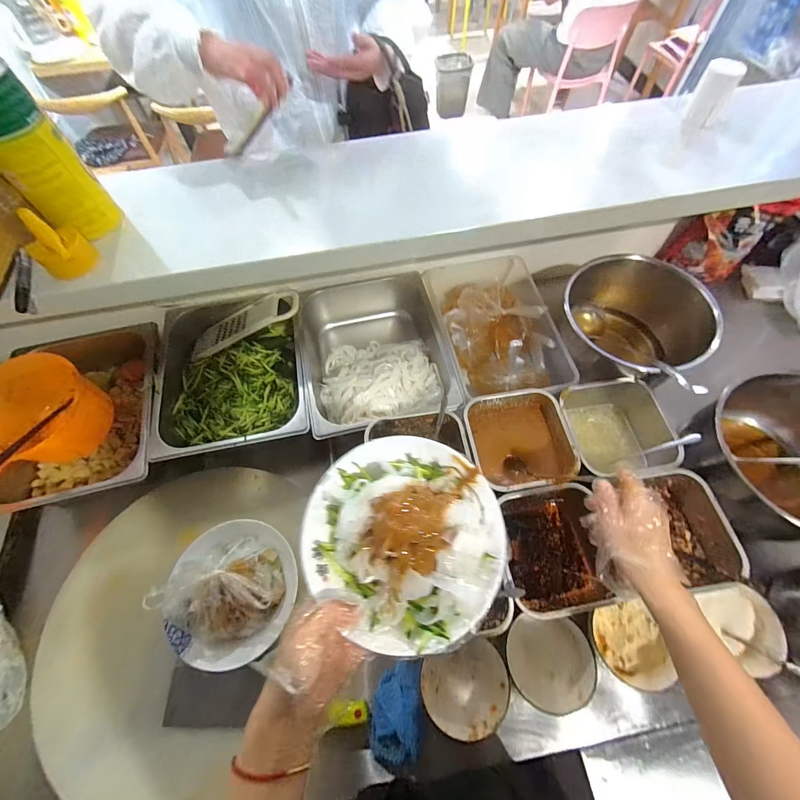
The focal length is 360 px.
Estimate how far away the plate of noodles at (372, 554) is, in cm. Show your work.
Endpoints: (404, 436), (404, 659)
Physical size: about 20.8 cm
Apparent size = 659 - 436 = 223 px
Distance from the camera = focal length * physical size / apparent size = 360 * 20.8 / 223 = 33.6 cm
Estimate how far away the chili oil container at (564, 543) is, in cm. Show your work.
Endpoints: (534, 488), (566, 617)
Physical size: about 19.5 cm
Apparent size = sqrt((566 - 534)^2 + (617 - 488)^2) = 133 px
Distance from the camera = focal length * physical size / apparent size = 360 * 19.5 / 133 = 52.8 cm
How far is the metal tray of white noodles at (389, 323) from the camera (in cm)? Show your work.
Endpoints: (304, 385), (449, 348)
Physical size: about 29.5 cm
Apparent size = sqrt((449 - 304)^2 + (385 - 348)^2) = 150 px
Distance from the camera = focal length * physical size / apparent size = 360 * 29.5 / 150 = 70.8 cm
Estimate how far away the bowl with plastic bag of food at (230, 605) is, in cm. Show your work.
Endpoints: (286, 538), (173, 651)
Physical size: about 22.9 cm
Apparent size = sqrt((286 - 173)^2 + (651 - 538)^2) = 160 px
Distance from the camera = focal length * physical size / apparent size = 360 * 22.9 / 160 = 51.5 cm
